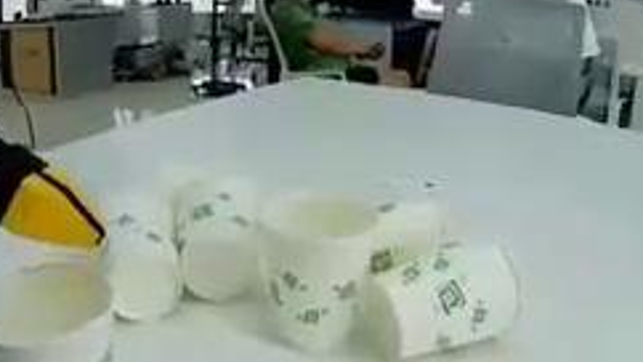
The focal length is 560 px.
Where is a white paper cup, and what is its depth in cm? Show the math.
Pixel: (455, 296)
Edge pixels: (428, 255), (451, 346)
Apparent size = √((451 − 428)² + (346 − 255)²) = 94 px
True size ≈ 5.8 cm
Depth = focal length × true size / apparent size = 560 × 5.8 / 94 = 34.6 cm
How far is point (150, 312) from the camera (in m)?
0.37
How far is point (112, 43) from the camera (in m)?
4.84
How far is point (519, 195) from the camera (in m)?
0.63
